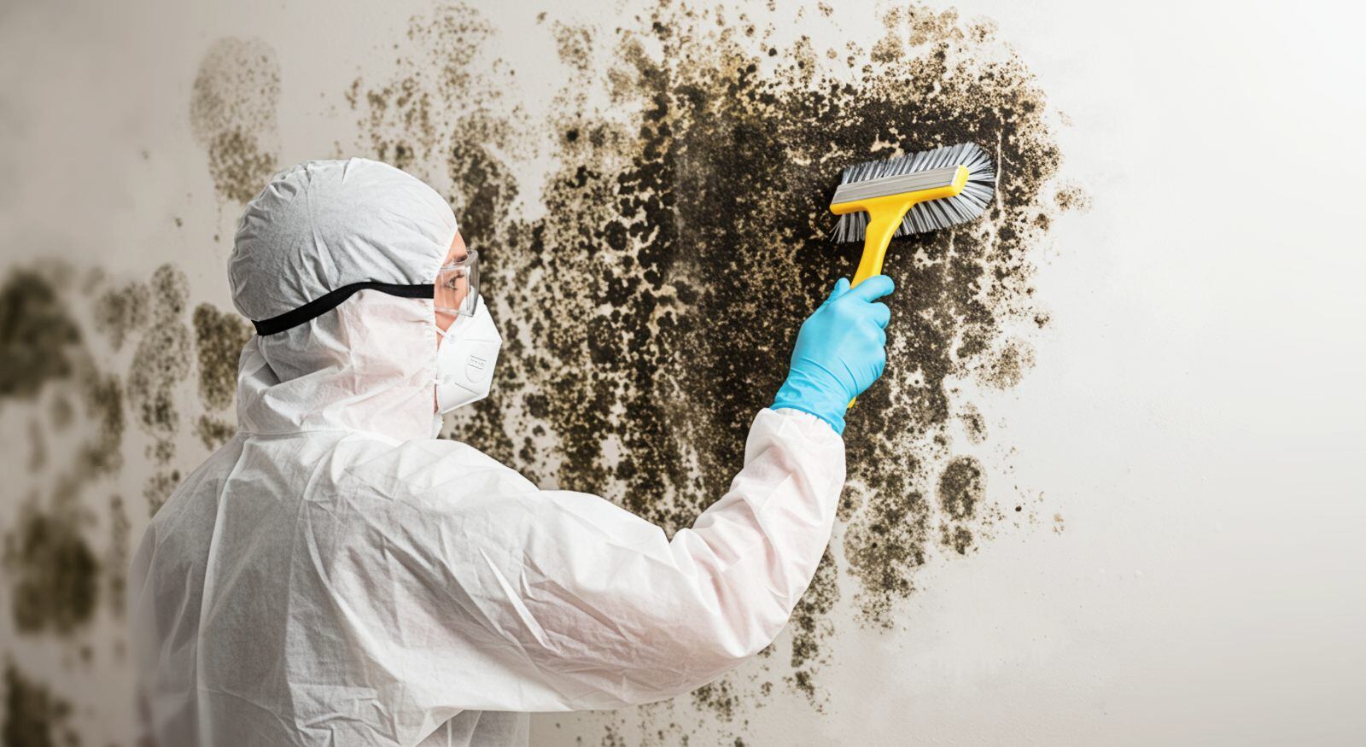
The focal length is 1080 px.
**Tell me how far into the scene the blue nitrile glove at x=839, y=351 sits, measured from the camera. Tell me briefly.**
Somewhere near 109.9 cm.

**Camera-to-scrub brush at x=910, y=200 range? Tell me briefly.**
Looks like 118.4 cm.

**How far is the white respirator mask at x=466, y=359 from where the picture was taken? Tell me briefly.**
114.9 cm, roughly.

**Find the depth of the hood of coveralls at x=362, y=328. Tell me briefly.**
It's roughly 103.1 cm from the lens.

